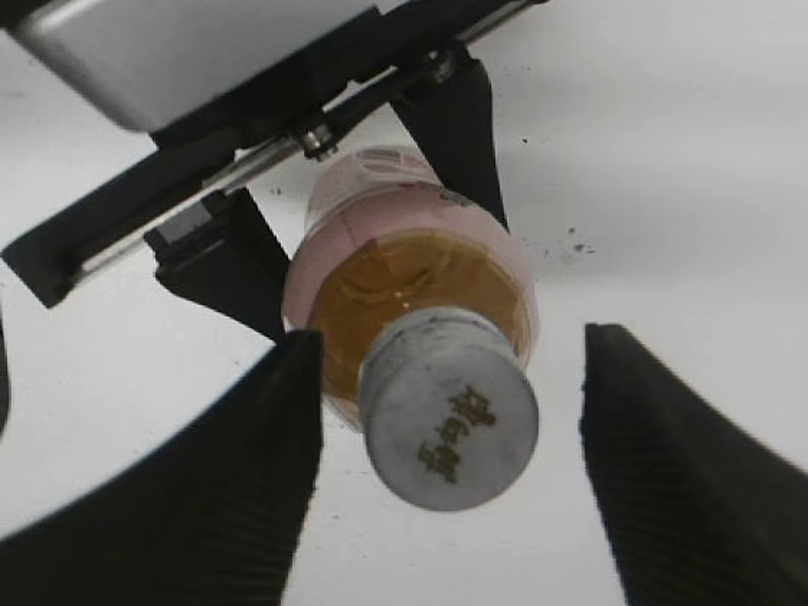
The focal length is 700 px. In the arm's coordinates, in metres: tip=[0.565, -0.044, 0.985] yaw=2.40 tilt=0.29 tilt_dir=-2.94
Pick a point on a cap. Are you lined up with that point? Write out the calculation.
Cap: pixel (450, 413)
Where the gripper would land: (457, 382)
Offset right in the image ≈ -0.004 m
Offset up in the image ≈ 0.002 m
Image right, in the arm's axes = (cos(yaw), sin(yaw)) = (cos(2.40), sin(2.40)) = (-0.737, 0.675)
Image up, in the arm's axes = (-sin(yaw), cos(yaw)) = (-0.675, -0.737)
Move = offset right × image right + offset up × image up = -0.004 × (-0.737, 0.675) + 0.002 × (-0.675, -0.737) = (0.002, -0.004) m
Target = tip + move = (0.565, -0.044) + (0.002, -0.004) = (0.567, -0.048) m
Distance to move = √(0.002² + (-0.004)²) = 0.004 m
Lined up (within 0.02 m)? 0.004 < 0.02, so yes
